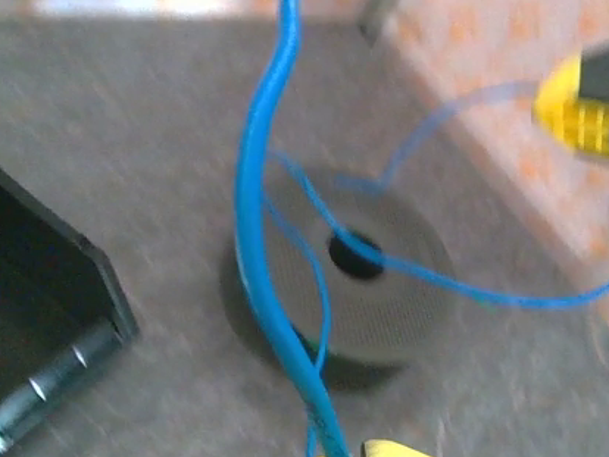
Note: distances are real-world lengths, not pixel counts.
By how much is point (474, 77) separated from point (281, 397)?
0.567 meters

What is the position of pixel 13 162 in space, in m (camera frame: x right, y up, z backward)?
(-0.233, 0.053, -0.492)

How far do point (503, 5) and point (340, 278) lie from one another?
50.6 cm

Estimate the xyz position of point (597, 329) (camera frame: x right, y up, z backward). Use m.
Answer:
(0.354, -0.122, -0.660)

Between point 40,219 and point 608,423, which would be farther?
point 608,423

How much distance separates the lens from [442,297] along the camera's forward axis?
1.609ft

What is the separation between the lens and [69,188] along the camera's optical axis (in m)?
0.497

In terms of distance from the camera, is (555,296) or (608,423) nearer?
(608,423)

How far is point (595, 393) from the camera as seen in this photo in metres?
0.591

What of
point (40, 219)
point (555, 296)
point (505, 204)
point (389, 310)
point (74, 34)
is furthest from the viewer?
point (505, 204)

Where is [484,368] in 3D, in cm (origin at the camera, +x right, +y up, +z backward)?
(17.8, -13.8, -55.0)

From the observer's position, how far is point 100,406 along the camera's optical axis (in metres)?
0.397

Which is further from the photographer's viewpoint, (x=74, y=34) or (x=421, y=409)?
(x=74, y=34)

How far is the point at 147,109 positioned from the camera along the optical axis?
0.592 m

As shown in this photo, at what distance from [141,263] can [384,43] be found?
1.972 feet

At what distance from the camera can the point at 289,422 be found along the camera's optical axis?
0.439m

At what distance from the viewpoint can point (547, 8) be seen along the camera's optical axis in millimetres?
714

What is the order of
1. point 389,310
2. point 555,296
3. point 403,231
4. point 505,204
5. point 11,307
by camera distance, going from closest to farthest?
point 11,307
point 389,310
point 403,231
point 555,296
point 505,204

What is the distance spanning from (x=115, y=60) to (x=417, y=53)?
1.500ft

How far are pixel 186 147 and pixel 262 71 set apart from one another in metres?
0.181

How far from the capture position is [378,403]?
48.0 centimetres

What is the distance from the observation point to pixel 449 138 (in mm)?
790

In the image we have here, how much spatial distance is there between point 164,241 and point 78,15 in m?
0.296
